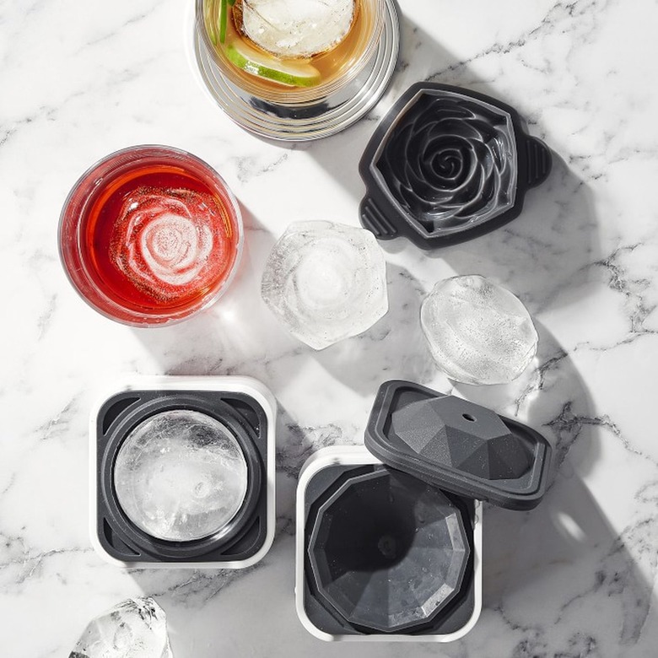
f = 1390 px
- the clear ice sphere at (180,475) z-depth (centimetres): 64.0
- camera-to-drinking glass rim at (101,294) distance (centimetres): 62.7
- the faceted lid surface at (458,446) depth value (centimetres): 60.7
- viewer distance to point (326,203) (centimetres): 66.8
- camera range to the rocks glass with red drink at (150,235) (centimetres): 64.2
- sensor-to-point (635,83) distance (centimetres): 67.0
